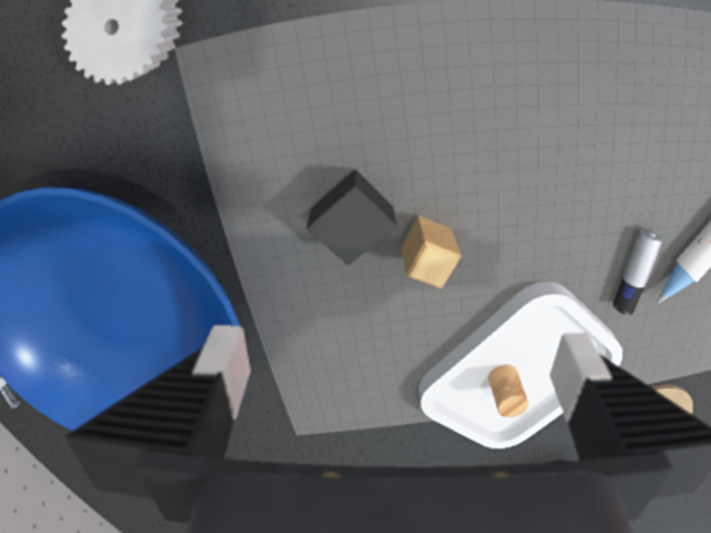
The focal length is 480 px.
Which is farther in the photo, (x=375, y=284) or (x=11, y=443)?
(x=11, y=443)

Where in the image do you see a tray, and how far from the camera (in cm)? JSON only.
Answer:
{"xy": [516, 350], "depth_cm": 27.6}

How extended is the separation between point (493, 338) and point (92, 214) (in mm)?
223

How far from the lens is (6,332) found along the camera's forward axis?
0.780 ft

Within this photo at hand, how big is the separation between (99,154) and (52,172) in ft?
0.10

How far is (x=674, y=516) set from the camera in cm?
42.9

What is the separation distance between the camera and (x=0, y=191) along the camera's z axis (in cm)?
22.1

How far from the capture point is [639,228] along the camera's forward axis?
235mm

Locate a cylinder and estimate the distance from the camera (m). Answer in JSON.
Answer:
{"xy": [507, 390], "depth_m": 0.263}

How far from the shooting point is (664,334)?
10.84 inches

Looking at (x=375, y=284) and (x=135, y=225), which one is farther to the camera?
(x=375, y=284)

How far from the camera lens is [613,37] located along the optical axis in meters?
0.18

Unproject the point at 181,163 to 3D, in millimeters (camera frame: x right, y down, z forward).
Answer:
(-83, -50, 219)

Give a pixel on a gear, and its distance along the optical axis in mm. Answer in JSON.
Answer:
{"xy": [135, 22], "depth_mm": 166}

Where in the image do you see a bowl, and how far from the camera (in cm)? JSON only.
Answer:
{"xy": [83, 298], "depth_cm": 25.4}

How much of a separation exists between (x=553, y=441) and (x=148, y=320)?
0.30 m

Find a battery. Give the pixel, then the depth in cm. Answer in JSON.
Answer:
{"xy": [638, 271], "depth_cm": 23.5}

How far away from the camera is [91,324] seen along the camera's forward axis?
26.4cm

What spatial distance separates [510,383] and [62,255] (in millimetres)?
269

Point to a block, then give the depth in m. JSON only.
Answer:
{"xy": [430, 252], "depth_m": 0.211}

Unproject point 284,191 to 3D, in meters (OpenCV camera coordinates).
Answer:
(-0.034, -0.036, 0.227)

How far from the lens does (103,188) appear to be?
8.82 inches
